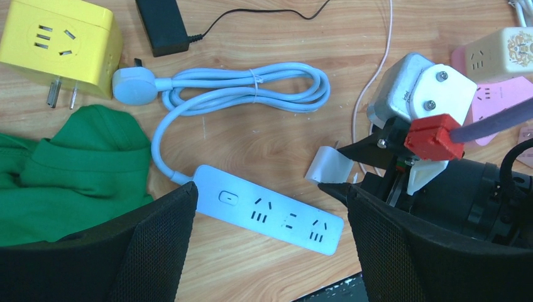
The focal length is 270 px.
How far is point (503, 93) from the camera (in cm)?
39.6
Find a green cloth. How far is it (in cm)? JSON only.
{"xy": [63, 176], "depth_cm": 20.6}
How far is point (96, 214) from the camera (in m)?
0.209
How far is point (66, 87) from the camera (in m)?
0.219
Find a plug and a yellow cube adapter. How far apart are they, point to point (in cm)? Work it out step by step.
Plug: pixel (327, 167), depth ≈ 30.0 cm
Yellow cube adapter: pixel (60, 43), depth ≈ 18.9 cm
Offset in the image plane ≈ 22.9 cm
Depth offset = 30.0 − 18.9 = 11.1 cm
Distance = √(offset in the image plane² + depth offset²) = √(22.9² + 11.1²) = 25.4 cm
